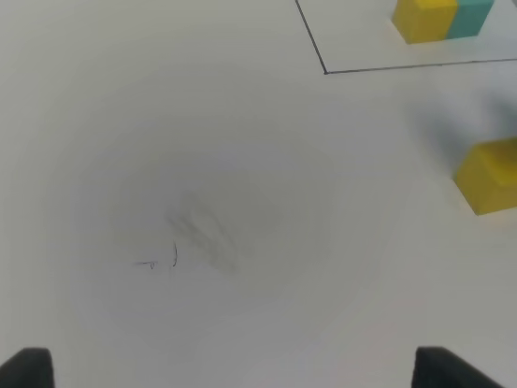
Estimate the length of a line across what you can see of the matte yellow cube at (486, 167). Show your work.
Real span ≈ 5.3 cm
Endpoints: (486, 143), (486, 212)
Apparent span = 212 - 143 = 69 px
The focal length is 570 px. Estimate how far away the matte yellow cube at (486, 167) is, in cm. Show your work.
Distance = focal length × real span / apparent span = 570 × 5.3 / 69 = 43.8 cm
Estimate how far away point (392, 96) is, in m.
0.509
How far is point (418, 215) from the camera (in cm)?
43.3
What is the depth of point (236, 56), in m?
0.526
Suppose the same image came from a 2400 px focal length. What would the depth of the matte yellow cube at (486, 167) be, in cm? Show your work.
Distance = focal length × real span / apparent span = 2400 × 5.3 / 69 = 184.3 cm
